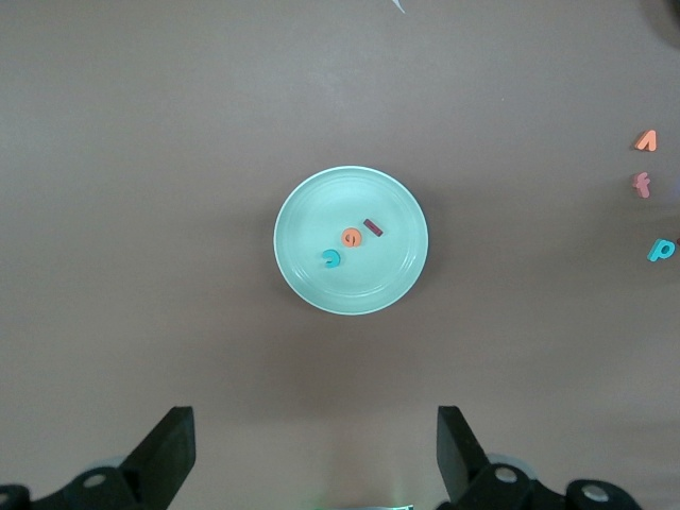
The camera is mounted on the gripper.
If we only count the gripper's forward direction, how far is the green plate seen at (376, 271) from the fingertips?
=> 39.6 cm along the approach axis.
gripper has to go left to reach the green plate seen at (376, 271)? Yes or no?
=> no
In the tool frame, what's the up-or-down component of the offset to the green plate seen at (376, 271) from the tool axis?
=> It's 1.2 cm up.
